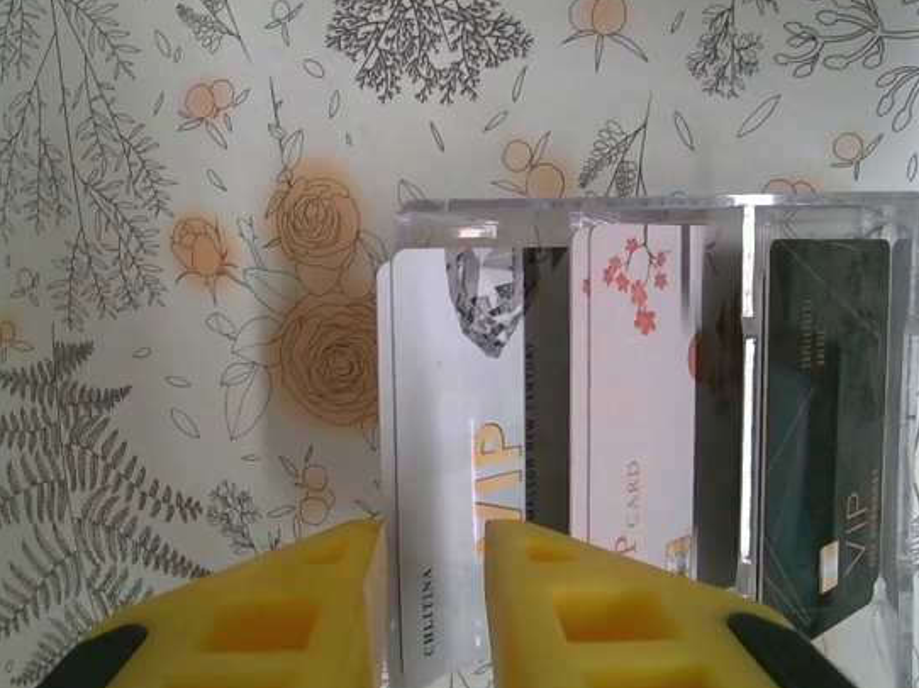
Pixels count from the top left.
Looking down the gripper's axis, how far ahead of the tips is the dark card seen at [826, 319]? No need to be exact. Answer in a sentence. Ignoring sideways offset, the dark card seen at [826, 319] is ahead of the fingertips along the gripper's axis by 6 cm.
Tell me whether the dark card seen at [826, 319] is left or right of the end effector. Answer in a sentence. To reach the dark card seen at [826, 319], the hand has to go right.
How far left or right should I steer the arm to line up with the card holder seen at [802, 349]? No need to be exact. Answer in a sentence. In the left-right direction, the card holder seen at [802, 349] is displaced from the claw by 8 cm to the right.
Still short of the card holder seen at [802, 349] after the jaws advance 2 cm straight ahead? Yes.
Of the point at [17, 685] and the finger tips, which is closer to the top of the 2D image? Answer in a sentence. The finger tips are closer to the top edge than the point at [17, 685].
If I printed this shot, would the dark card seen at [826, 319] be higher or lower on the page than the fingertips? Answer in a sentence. In the shot, the dark card seen at [826, 319] appears higher than the fingertips.
